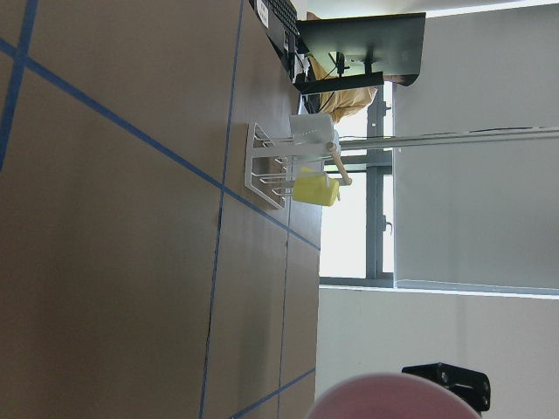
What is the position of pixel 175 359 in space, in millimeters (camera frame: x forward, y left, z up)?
(562, 144, -204)

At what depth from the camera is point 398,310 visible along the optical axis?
245.5 centimetres

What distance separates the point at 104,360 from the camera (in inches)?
16.95

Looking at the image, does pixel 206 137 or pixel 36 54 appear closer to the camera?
pixel 36 54

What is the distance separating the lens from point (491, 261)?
2341 mm

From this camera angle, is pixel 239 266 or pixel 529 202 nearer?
pixel 239 266

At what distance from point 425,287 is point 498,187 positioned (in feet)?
2.392

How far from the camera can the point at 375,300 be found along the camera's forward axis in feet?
8.254

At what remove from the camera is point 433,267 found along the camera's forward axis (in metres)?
2.445

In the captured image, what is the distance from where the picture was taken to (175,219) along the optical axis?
564 millimetres

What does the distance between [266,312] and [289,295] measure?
17.8 cm

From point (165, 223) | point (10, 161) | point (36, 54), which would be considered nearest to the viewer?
point (10, 161)

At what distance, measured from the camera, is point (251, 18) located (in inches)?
32.90

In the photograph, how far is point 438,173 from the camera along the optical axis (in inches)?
99.23

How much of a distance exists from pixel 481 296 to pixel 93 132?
94.45 inches

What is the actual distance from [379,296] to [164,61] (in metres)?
2.236

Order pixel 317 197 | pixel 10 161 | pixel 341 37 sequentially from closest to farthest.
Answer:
pixel 10 161, pixel 317 197, pixel 341 37

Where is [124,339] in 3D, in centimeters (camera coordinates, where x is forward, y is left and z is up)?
(46.1, 17.6, -14.5)

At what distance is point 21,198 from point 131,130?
0.540 feet

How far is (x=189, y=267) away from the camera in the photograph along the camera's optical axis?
0.596 meters

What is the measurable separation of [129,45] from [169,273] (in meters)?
0.289

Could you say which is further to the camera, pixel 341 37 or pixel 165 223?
pixel 341 37

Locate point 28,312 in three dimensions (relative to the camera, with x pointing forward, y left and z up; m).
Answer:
(0.346, 0.215, -0.086)
